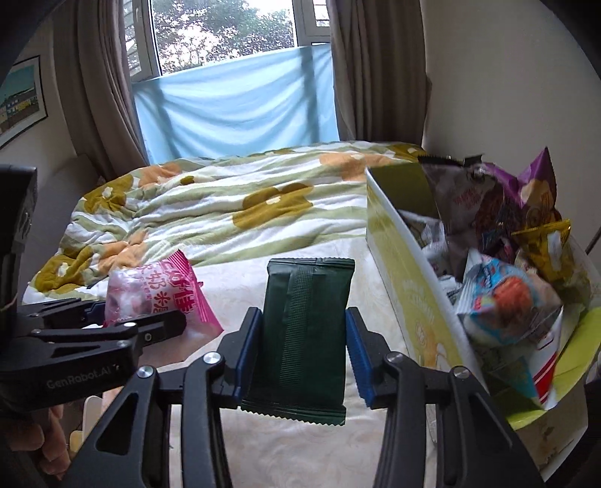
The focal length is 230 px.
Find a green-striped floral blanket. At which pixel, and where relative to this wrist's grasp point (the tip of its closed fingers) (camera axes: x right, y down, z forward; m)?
(233, 202), offset (-0.252, -0.232, 0.666)

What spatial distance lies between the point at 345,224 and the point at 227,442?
0.597 metres

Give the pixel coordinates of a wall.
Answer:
(507,82)

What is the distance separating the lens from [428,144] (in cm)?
114.5

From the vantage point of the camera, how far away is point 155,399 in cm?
5.7

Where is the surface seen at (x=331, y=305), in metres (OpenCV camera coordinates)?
(0.016, 0.026, 0.120)

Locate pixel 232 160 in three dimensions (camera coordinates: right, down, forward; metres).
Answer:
(-0.343, -0.472, 1.029)

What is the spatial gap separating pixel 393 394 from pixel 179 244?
2.489ft

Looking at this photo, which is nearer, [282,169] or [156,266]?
[156,266]

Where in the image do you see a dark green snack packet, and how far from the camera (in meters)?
[306, 334], 0.112 meters

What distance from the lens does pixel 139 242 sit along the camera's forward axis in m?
0.746

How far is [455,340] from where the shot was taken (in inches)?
4.53

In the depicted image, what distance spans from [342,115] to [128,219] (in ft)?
4.140

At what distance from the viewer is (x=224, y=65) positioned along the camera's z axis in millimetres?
944

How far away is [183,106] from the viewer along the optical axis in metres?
1.063

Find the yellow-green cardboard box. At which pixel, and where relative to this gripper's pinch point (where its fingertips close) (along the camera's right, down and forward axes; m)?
(409, 284), offset (0.097, -0.011, 0.064)

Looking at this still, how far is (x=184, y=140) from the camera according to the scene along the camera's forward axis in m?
1.218

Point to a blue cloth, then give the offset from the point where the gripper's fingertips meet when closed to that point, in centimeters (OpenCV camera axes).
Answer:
(240, 101), offset (-37.5, -97.3, 99.9)

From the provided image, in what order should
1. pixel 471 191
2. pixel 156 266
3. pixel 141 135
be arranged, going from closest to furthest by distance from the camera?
pixel 156 266, pixel 471 191, pixel 141 135

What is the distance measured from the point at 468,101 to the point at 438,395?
4.083 ft

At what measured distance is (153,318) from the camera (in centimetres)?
11.3

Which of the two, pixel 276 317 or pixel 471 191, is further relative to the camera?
pixel 471 191
